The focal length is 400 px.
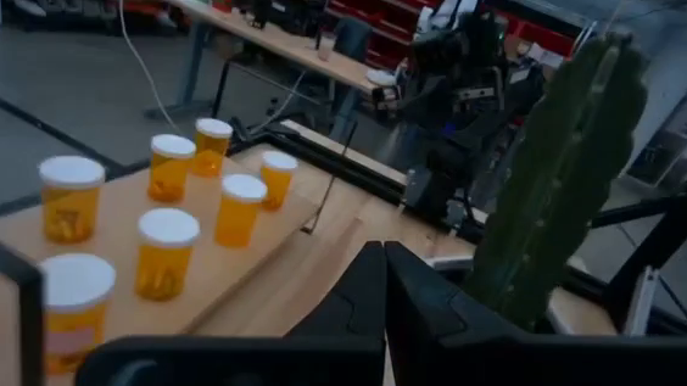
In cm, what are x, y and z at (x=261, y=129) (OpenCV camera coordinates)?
(-17.0, -13.1, 82.2)

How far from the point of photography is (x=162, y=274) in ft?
1.042

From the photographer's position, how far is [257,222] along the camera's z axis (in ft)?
1.575

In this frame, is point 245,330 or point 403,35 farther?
point 403,35

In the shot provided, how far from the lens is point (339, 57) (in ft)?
8.506

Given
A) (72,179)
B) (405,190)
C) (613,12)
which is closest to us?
(72,179)

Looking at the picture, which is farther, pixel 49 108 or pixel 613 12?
pixel 613 12

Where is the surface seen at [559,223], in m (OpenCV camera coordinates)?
(0.151, 0.021, 0.271)

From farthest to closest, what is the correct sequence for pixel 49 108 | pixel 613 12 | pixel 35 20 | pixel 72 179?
pixel 613 12 > pixel 35 20 > pixel 49 108 > pixel 72 179

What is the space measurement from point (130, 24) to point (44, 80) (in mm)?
1771

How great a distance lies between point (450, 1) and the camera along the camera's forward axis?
2.183 meters

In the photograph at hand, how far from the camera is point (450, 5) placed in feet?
7.171

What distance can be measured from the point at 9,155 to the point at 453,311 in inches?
96.15

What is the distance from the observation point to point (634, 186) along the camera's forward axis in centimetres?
398.6

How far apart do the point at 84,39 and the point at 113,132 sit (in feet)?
6.042

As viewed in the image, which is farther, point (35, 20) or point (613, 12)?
point (613, 12)

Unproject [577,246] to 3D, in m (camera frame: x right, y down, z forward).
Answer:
(0.169, 0.039, 0.278)

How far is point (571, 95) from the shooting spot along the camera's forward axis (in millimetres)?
260

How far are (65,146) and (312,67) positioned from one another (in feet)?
4.526

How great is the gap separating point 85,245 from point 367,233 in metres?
0.393

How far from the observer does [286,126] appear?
93.6 centimetres

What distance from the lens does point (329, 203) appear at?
68.3cm

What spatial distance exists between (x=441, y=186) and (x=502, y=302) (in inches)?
18.06
